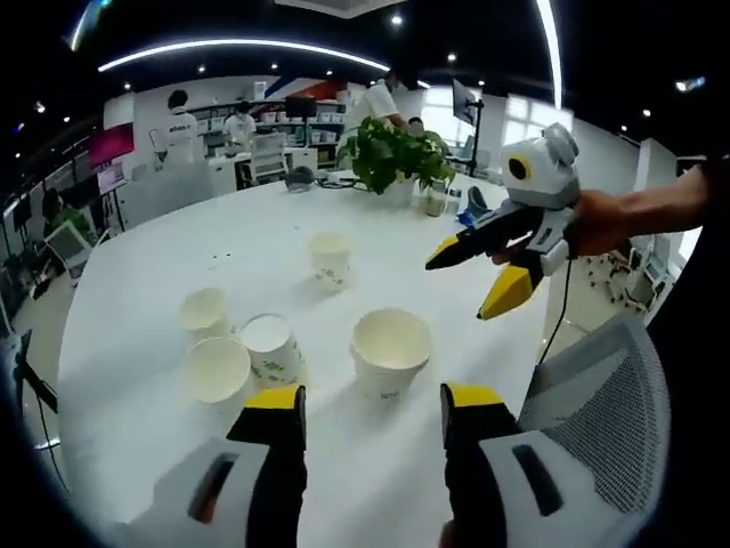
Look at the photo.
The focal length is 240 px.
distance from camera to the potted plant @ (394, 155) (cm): 68
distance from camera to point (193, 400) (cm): 20
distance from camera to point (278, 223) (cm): 64
